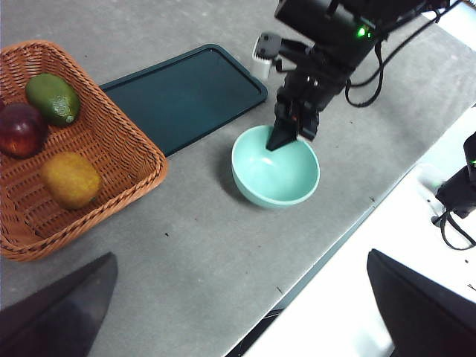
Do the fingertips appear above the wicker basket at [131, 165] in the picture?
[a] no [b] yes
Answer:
a
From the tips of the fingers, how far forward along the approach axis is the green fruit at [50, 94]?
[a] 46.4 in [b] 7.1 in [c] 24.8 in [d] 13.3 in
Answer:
d
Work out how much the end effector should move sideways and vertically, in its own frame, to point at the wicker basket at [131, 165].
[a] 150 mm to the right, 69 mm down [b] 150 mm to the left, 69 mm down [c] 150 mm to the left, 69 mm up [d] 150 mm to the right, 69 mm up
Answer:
b
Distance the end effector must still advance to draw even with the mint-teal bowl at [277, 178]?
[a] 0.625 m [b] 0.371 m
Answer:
b
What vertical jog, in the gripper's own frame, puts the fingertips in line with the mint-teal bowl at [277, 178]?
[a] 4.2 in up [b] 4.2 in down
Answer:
b
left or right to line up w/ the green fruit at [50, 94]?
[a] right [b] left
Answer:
b
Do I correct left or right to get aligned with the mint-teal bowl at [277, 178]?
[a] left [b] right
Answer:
b
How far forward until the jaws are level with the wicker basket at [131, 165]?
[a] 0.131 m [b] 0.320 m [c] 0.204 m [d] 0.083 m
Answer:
b
